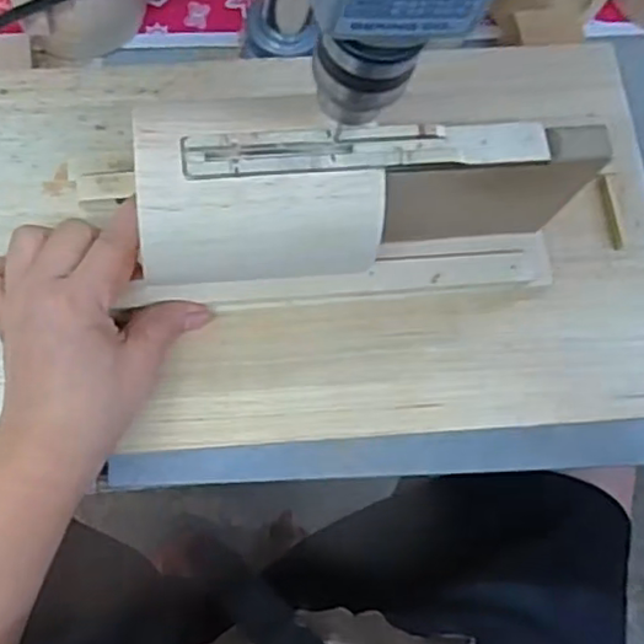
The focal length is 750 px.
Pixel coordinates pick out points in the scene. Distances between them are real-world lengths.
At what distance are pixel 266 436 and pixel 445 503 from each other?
0.178m

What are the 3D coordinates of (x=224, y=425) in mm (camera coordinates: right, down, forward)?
(-47, 50, 354)

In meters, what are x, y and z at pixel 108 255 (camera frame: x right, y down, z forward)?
(-0.091, -0.028, 0.309)

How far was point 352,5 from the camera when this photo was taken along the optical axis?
20.0cm

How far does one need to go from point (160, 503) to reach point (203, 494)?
0.209 ft

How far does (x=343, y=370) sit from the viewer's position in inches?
14.55

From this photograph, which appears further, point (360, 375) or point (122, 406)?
point (360, 375)

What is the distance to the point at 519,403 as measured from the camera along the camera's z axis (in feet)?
1.252

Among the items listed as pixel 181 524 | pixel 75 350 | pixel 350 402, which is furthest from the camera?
pixel 181 524

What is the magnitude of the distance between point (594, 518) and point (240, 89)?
0.343 metres

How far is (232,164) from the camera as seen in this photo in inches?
11.71

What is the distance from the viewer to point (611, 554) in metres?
0.516

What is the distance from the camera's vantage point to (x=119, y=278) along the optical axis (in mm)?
307

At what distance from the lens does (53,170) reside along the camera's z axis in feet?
1.231

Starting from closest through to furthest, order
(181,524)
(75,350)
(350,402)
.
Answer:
(75,350) < (350,402) < (181,524)

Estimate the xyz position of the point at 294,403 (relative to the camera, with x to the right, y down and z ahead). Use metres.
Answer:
(-0.015, 0.040, 0.363)

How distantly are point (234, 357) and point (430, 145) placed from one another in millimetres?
132

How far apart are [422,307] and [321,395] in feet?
0.220

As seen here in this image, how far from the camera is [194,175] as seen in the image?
29.4cm

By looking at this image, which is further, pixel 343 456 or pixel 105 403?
pixel 343 456

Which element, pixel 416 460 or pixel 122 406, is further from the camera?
pixel 416 460

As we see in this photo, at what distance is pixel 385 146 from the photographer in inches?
12.26

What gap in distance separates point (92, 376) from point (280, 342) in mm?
103
